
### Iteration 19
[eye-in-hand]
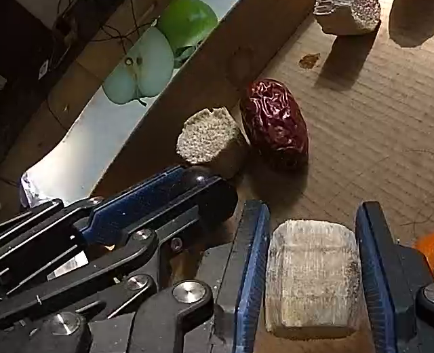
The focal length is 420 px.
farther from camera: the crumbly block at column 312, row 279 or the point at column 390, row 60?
point at column 390, row 60
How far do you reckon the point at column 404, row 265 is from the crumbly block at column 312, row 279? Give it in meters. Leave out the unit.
0.028

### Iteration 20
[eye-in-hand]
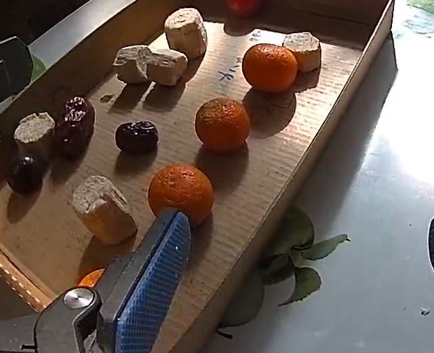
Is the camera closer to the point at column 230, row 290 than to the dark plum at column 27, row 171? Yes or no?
yes
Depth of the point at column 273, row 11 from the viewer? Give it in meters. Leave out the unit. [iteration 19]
0.209
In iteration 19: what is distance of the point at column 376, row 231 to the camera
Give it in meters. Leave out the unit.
0.097
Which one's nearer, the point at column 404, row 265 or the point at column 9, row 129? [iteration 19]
point at column 404, row 265
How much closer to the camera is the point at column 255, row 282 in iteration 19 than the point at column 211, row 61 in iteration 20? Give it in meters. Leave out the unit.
0.210
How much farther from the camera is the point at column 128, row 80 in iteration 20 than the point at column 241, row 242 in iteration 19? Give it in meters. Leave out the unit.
0.199
